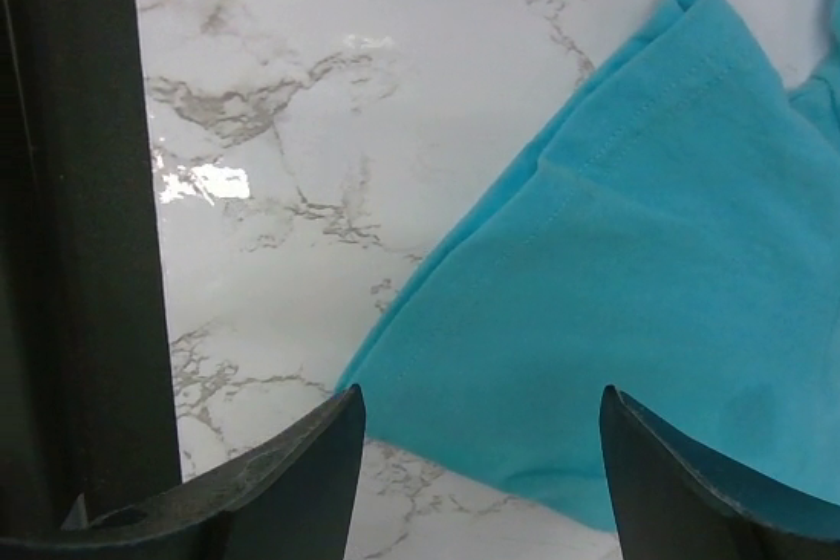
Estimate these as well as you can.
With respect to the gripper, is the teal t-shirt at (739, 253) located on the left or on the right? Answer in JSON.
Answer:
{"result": "right"}
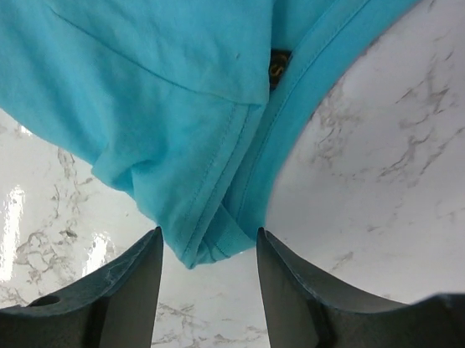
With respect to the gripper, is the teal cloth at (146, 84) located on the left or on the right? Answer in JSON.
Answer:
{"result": "left"}
